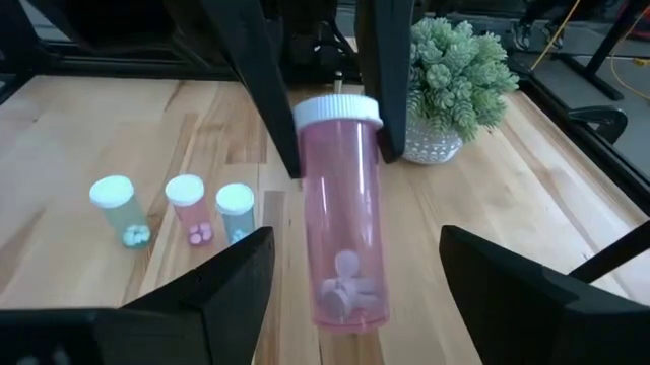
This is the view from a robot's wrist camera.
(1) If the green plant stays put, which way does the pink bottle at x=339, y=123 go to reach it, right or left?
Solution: right
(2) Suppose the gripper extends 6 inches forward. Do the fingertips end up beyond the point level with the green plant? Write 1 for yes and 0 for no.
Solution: 0
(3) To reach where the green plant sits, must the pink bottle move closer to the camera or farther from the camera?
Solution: farther
